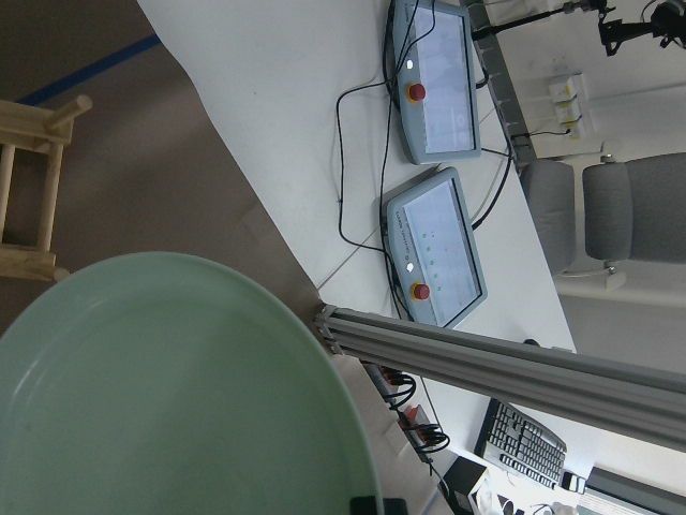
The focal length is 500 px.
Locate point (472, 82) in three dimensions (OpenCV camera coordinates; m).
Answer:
(0.259, -0.360, 1.006)

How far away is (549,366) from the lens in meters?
0.439

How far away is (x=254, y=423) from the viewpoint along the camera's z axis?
21.1 centimetres

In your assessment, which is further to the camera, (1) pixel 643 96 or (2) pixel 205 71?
(1) pixel 643 96

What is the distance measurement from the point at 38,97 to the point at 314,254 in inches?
17.37

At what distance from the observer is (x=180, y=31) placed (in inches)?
24.64

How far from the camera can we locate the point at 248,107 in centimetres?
69.8

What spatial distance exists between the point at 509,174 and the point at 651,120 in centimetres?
143.5

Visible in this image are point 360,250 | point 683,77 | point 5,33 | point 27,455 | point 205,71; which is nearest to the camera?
point 27,455

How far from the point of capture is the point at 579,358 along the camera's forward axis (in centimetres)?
43.0

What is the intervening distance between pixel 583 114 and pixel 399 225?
6.144 ft

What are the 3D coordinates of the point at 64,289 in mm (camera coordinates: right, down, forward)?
(-117, 12, 208)

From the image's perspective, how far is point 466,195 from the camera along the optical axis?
106.7 cm

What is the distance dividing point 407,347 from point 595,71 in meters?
2.132

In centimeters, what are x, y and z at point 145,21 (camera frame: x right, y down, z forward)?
(-19.6, -23.6, 49.3)

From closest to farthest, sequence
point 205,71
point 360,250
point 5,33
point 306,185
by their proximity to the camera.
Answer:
point 5,33 < point 205,71 < point 306,185 < point 360,250

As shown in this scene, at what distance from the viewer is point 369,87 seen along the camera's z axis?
85.4cm

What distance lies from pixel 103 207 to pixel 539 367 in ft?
1.414

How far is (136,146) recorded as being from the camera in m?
0.496

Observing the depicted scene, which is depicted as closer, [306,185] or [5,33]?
[5,33]

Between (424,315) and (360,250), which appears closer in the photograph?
(360,250)

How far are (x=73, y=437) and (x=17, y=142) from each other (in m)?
0.314

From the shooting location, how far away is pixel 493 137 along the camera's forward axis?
1124 millimetres
